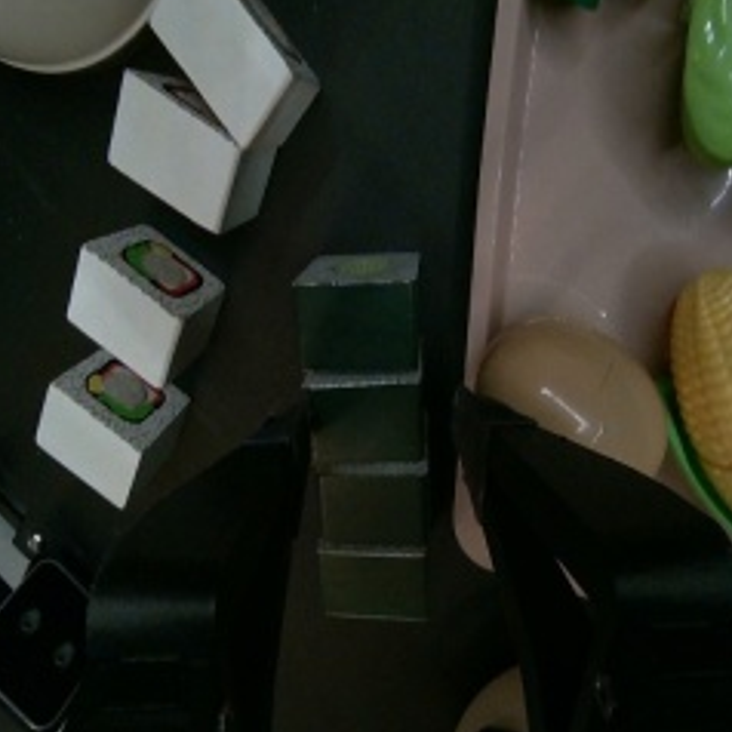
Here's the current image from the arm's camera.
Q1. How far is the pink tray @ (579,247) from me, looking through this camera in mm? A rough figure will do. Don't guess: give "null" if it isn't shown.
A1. 157

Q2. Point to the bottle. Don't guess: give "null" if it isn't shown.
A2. null

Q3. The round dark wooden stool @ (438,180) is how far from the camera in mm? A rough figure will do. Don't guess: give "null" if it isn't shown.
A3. null

